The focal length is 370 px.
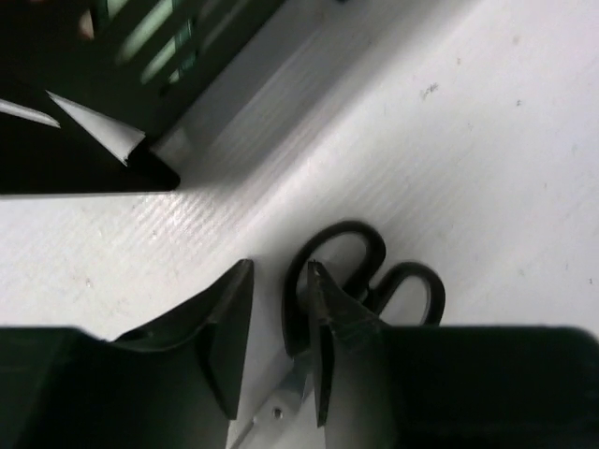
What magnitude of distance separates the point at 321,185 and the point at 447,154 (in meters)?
0.053

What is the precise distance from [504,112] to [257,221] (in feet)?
0.359

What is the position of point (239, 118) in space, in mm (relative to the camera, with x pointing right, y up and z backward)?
(-21, 44, -146)

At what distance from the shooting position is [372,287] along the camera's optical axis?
0.153 m

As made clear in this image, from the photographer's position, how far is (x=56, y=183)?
0.247ft

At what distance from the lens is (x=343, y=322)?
0.085m

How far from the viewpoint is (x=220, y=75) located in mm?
144

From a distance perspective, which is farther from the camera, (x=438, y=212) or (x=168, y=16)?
(x=438, y=212)

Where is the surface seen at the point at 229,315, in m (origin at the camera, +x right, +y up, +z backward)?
(-0.017, -0.023, -0.098)

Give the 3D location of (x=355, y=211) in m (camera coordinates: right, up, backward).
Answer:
(0.026, 0.007, -0.151)

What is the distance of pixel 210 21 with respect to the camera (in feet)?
0.324

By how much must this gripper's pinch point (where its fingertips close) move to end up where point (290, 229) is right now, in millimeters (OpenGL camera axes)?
(5, 16, -1)

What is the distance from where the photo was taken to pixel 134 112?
9.9cm

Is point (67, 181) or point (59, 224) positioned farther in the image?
point (59, 224)

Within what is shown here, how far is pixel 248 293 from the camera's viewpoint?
0.441 feet

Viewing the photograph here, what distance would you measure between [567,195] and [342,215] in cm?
9.4

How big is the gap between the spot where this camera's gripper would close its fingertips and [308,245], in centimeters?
1.5

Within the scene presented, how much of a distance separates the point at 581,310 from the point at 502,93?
9.9cm

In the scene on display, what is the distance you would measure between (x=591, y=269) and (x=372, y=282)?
9.4 cm

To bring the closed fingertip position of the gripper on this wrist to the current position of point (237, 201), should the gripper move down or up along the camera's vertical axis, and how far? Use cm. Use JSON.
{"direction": "up", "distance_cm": 2.8}

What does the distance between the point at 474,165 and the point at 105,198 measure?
151 millimetres

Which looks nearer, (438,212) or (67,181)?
(67,181)

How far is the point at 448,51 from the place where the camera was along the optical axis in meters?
0.144

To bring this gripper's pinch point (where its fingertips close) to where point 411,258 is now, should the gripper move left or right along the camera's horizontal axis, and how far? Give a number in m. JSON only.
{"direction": "right", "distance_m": 0.055}

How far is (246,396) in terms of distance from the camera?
6.23 inches
